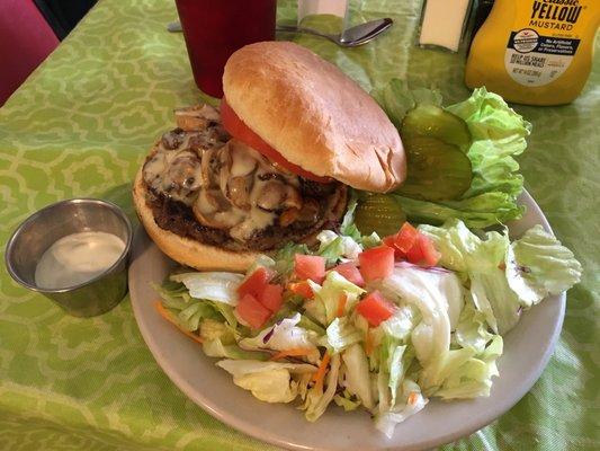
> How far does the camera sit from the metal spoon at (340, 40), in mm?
645 millimetres
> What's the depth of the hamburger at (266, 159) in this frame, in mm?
461 millimetres
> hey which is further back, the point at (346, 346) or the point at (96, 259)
the point at (96, 259)
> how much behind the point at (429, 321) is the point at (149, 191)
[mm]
64 millimetres
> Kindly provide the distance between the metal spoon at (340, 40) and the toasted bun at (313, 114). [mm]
233 millimetres
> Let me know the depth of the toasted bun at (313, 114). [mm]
431 millimetres
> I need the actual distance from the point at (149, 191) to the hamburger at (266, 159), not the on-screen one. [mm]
68 millimetres
